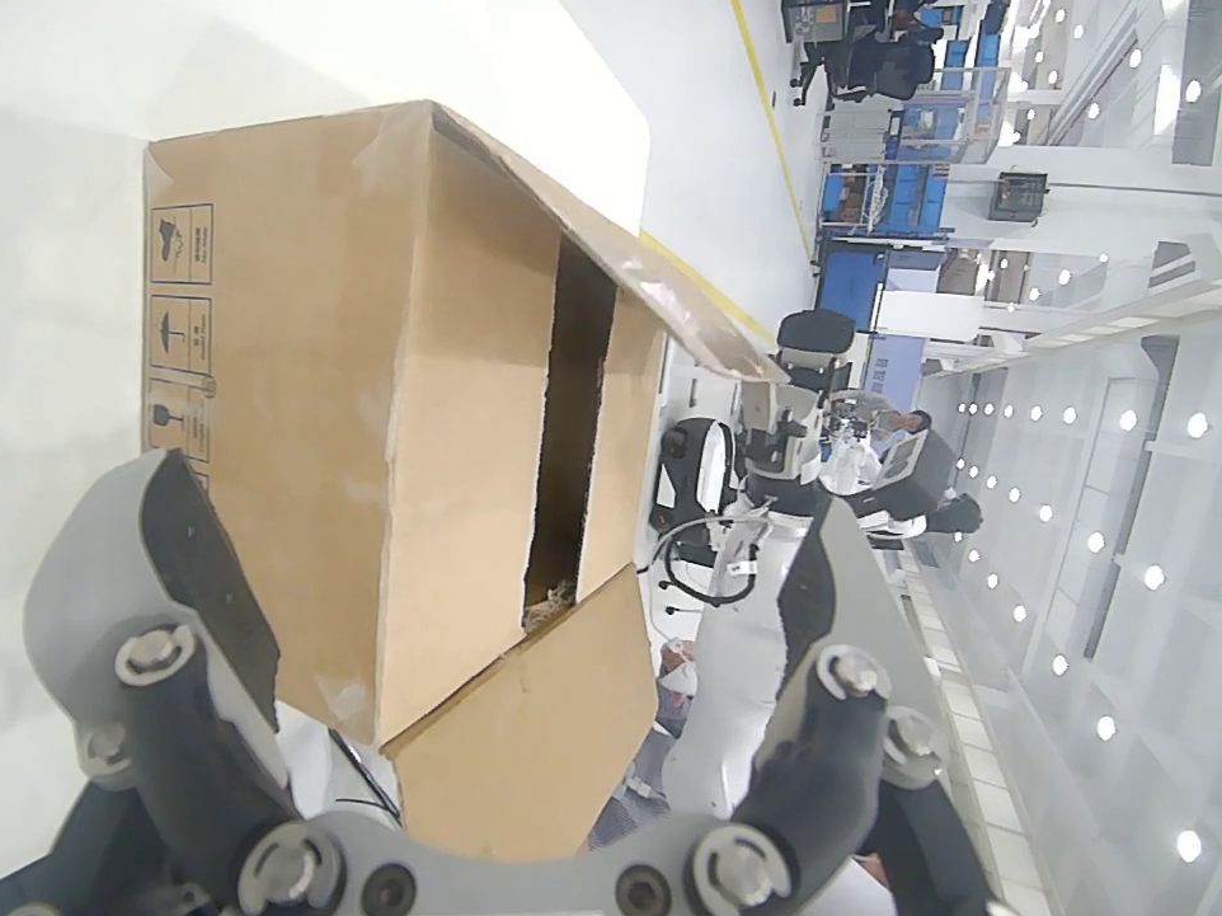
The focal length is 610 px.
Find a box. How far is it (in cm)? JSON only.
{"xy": [404, 356], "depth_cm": 21.0}
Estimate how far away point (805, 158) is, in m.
5.653
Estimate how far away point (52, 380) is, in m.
0.254
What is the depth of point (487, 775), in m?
0.280
